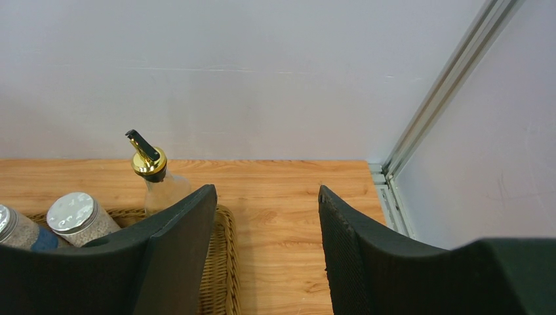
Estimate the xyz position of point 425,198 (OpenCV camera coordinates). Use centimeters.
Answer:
(30.6, 8.7, 57.3)

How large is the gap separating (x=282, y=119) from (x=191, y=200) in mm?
452

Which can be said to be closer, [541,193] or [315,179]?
[541,193]

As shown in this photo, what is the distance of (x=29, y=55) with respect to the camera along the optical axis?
42.4 cm

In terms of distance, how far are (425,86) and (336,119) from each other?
171mm

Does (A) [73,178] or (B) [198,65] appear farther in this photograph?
(A) [73,178]

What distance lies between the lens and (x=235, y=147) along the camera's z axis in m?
0.61

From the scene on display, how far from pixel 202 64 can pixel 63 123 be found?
310 millimetres

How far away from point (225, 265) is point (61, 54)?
42.6 centimetres

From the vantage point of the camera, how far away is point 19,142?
0.56 m

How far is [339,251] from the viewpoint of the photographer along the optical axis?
0.09 m

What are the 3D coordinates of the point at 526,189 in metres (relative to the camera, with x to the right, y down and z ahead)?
(0.329, 0.045, 0.365)

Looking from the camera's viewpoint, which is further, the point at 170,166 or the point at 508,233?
the point at 170,166

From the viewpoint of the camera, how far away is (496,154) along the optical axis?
1.344 feet

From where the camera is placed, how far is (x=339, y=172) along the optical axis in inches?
25.29

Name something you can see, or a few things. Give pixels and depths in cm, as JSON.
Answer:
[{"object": "metal frame post", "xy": [433, 111], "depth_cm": 52.7}, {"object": "gold-spouted cruet", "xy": [154, 174], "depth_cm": 29.9}]

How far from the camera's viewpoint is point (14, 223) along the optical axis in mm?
366

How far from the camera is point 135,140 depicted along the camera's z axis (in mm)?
271
